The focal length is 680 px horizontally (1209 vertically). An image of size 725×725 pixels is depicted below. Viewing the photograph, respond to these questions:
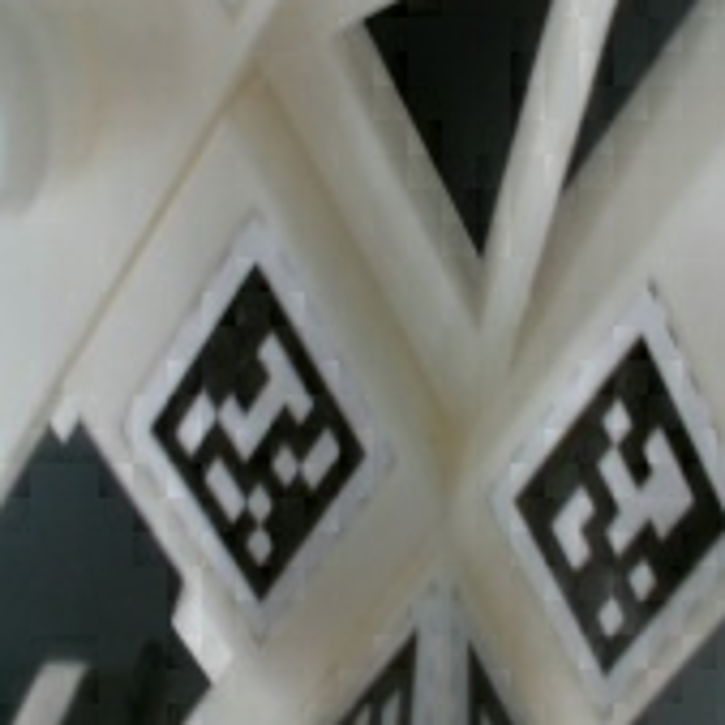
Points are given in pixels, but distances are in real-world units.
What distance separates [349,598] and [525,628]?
0.024 meters

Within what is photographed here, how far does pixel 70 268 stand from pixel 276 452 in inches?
1.08

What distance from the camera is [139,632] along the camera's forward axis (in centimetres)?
21.9

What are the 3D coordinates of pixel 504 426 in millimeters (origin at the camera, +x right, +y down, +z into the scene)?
(18, 5, 84)

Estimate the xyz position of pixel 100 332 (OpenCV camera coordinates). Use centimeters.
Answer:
(-3.2, -0.2, 8.7)

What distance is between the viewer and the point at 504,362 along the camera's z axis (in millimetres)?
89

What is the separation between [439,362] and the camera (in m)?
0.091

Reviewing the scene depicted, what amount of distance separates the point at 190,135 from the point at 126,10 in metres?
0.010

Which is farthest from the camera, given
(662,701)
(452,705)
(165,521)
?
(662,701)

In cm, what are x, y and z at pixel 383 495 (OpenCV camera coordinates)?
(0.3, 1.0, 8.7)

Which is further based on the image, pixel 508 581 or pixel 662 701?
pixel 662 701

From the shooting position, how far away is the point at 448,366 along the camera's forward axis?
9.1cm

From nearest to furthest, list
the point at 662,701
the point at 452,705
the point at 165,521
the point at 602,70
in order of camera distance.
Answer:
the point at 452,705, the point at 165,521, the point at 602,70, the point at 662,701

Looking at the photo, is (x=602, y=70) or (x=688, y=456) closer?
(x=688, y=456)

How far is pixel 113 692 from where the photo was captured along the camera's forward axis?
0.078m

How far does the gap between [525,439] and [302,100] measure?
37 millimetres

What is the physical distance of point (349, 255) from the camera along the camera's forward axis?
8.7 cm

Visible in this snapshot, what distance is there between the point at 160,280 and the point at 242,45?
0.019m

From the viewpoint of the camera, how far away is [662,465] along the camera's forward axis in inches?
3.21

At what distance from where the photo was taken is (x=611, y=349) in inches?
3.13

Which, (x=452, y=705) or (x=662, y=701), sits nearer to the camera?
(x=452, y=705)

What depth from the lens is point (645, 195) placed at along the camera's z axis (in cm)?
8.0

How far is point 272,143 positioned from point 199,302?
0.014 m
